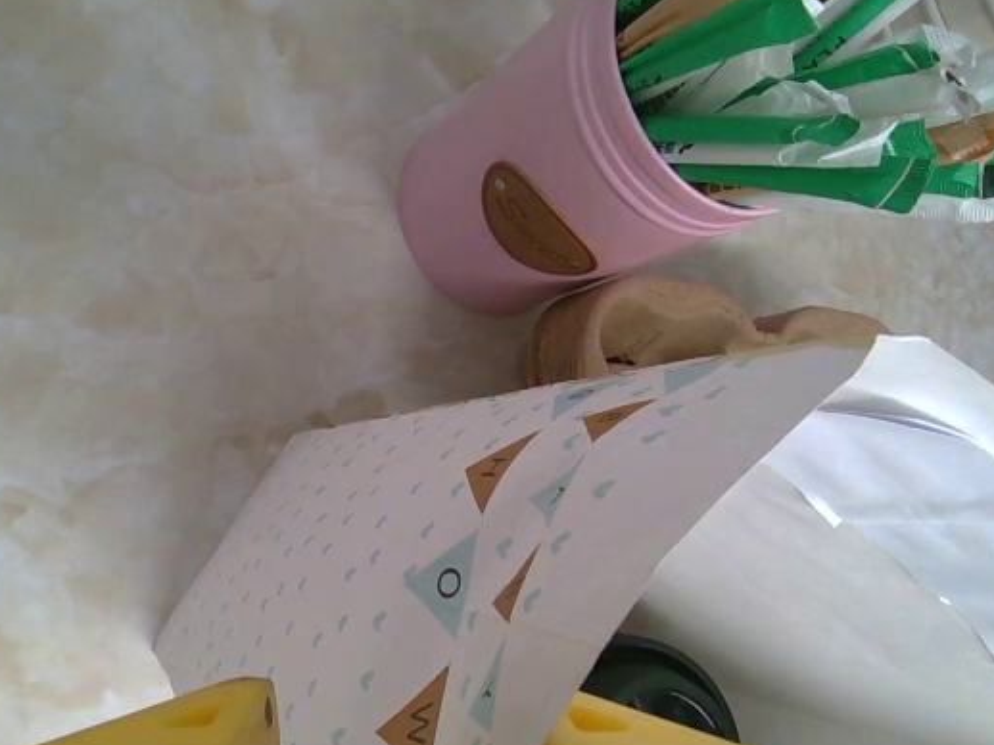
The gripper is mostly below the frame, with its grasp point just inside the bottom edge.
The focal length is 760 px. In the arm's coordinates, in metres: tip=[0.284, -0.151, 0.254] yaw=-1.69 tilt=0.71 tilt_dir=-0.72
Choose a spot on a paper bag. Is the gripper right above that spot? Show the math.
Paper bag: at (426, 575)
Going straight down, the gripper lands at: (141, 582)
Offset right in the picture: about 0.020 m
Offset up in the picture: about 0.016 m
Picture right, in the arm's axes = (cos(yaw), sin(yaw)) = (cos(-1.69), sin(-1.69)) = (-0.119, -0.993)
Picture up, in the arm's axes = (-sin(yaw), cos(yaw)) = (0.993, -0.119)
Move = offset right * picture right + offset up * picture up = 0.020 * (-0.119, -0.993) + 0.016 * (0.993, -0.119) = (0.014, -0.022) m
Target = tip + move = (0.284, -0.151) + (0.014, -0.022) = (0.298, -0.173) m
Length of the move = sqrt(0.014^2 + (-0.022)^2) = 0.026 m
Lined up (within 0.02 m)? 0.026 >= 0.02, so no
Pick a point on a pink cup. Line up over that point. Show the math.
Pink cup: at (538, 194)
Going straight down, the gripper lands at: (141, 582)
Offset right in the picture: about 0.122 m
Offset up in the picture: about 0.148 m
Picture right, in the arm's axes = (cos(yaw), sin(yaw)) = (cos(-1.69), sin(-1.69)) = (-0.119, -0.993)
Picture up, in the arm's axes = (-sin(yaw), cos(yaw)) = (0.993, -0.119)
Move = offset right * picture right + offset up * picture up = 0.122 * (-0.119, -0.993) + 0.148 * (0.993, -0.119) = (0.132, -0.139) m
Target = tip + move = (0.284, -0.151) + (0.132, -0.139) = (0.416, -0.290) m
Length of the move = sqrt(0.132^2 + (-0.139)^2) = 0.192 m
Already lined up (within 0.02 m)? 0.192 >= 0.02, so no
